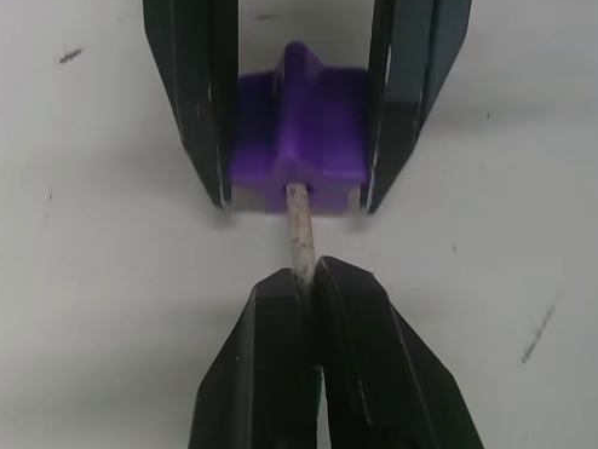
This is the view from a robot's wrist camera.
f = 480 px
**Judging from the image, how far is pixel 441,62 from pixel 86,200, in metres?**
approximately 0.097 m

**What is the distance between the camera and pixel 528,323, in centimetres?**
approximately 11.6 cm

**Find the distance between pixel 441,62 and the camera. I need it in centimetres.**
approximately 9.1 cm

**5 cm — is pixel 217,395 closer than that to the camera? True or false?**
false

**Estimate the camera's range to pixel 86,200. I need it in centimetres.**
approximately 13.0 cm

